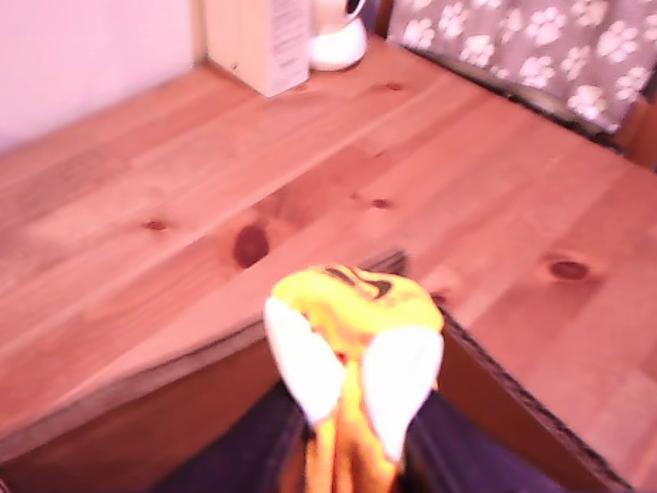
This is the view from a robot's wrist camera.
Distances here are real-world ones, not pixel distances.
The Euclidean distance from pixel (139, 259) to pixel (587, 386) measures 29.2 cm.
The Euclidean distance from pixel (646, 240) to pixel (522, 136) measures 13.2 cm.
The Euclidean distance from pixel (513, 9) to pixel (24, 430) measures 53.3 cm.
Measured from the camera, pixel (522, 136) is 53.7 cm away.
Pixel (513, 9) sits 60.1 cm from the camera.
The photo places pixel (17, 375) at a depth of 36.3 cm.
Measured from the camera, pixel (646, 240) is 46.7 cm away.
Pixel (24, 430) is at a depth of 34.2 cm.
